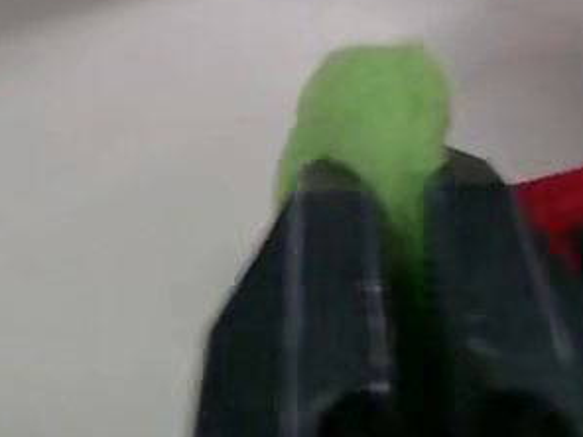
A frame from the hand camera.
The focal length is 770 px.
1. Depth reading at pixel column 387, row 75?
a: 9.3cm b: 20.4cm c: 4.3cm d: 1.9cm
a: 9.3cm
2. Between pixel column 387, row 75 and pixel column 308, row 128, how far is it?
1.4cm
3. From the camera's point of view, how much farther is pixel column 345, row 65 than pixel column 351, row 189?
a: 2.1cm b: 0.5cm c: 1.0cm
a: 2.1cm
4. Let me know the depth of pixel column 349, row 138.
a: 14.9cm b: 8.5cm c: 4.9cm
b: 8.5cm
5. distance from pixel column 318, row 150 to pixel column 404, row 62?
1.6cm
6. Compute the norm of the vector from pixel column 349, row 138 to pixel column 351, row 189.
0.7cm
